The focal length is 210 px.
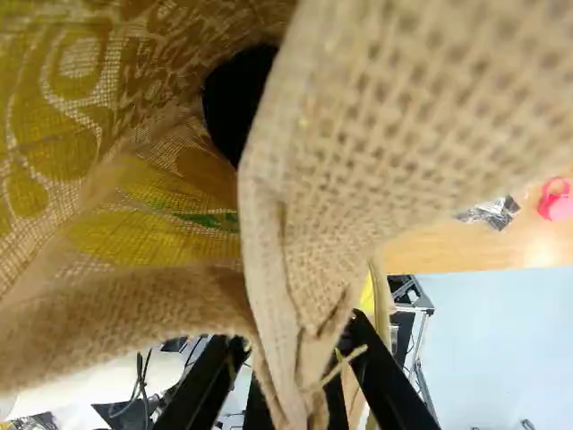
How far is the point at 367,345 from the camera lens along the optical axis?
108 millimetres

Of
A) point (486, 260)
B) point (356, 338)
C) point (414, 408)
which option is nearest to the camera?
point (414, 408)

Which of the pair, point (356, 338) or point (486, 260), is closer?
point (356, 338)

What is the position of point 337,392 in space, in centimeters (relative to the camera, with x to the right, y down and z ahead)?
(1.8, 7.0, 9.0)

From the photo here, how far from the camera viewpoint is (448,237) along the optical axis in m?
0.456

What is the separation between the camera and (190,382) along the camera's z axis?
9.3 cm

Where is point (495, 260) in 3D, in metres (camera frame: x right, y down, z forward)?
(0.433, 0.075, 0.457)

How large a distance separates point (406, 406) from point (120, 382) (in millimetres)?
569

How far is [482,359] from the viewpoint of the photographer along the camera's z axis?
1.347m

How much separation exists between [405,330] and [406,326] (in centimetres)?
1.7

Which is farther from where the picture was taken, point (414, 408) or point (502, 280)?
point (502, 280)

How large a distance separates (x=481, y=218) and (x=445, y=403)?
6.092 feet

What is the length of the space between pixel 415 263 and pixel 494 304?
1158mm

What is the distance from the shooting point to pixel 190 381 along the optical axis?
9.3 centimetres

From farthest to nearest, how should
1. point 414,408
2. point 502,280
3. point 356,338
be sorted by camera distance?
point 502,280
point 356,338
point 414,408

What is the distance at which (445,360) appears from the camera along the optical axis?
4.573ft

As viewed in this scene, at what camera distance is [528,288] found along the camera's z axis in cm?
112.5

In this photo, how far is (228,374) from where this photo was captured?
0.109 m

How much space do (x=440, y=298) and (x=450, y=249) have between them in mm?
995

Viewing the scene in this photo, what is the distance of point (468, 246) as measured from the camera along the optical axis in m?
0.456

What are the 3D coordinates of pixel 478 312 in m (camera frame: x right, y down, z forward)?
(1.063, 0.500, 1.227)

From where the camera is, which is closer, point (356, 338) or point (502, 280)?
point (356, 338)

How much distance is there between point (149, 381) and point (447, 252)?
0.698 metres
